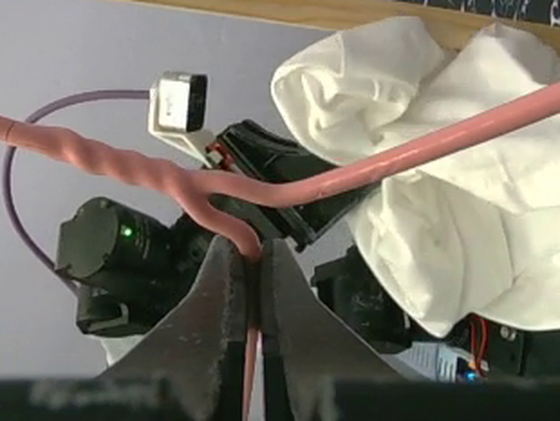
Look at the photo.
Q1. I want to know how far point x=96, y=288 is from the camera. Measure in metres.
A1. Approximately 0.493 m.

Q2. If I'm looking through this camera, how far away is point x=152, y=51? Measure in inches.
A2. Depth: 35.2 in.

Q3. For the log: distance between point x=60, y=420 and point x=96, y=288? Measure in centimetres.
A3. It comes to 47.1 cm.

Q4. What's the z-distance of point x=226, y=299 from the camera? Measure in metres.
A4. About 0.106 m.

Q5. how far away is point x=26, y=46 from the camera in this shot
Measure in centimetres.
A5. 85.7 cm.

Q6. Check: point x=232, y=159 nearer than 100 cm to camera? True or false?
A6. true

